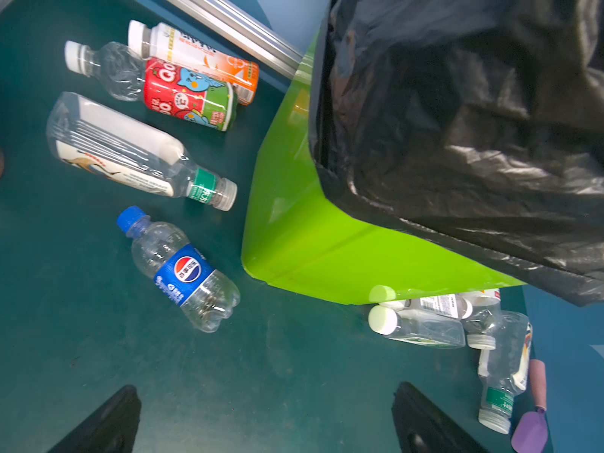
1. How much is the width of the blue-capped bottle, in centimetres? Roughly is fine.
5 cm
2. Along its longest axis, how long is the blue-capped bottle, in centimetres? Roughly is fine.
16 cm
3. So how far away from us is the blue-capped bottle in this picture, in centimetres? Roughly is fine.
27 cm
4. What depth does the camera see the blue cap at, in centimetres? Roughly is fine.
27 cm
